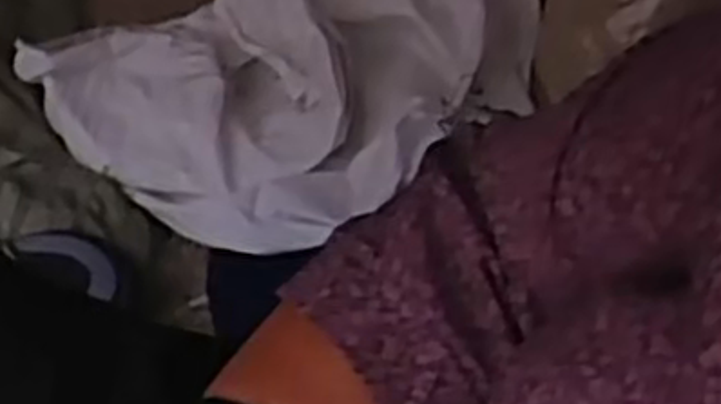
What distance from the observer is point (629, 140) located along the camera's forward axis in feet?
1.073

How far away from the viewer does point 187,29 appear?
1199 mm

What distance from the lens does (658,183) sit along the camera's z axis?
31.3 cm

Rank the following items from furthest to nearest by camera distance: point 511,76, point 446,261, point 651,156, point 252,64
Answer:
1. point 252,64
2. point 511,76
3. point 446,261
4. point 651,156

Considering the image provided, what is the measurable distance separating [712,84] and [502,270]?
0.100 metres

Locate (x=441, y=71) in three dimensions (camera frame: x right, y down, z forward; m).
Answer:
(0.072, -0.120, 1.114)

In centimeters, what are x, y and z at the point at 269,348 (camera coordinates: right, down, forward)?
(-2.8, 4.5, 37.0)

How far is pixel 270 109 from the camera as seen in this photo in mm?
1191

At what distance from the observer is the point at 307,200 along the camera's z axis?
1.104m

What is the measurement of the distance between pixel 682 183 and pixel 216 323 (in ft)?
2.827

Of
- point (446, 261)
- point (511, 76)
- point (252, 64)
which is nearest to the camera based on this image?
point (446, 261)

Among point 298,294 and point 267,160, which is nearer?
point 298,294

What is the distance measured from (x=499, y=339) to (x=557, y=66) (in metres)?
0.712

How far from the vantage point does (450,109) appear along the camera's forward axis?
1067 mm

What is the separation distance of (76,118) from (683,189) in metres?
0.925

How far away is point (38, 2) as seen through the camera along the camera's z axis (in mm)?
1366

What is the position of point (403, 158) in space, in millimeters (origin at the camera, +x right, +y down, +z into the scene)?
(36, -38, 1058)

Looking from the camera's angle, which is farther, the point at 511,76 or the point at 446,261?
the point at 511,76

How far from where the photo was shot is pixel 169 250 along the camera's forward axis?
1.137 meters

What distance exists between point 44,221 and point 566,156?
85.9 cm

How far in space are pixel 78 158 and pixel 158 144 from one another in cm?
8.6

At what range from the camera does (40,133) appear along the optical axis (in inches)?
46.33

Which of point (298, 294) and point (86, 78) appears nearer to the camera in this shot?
point (298, 294)
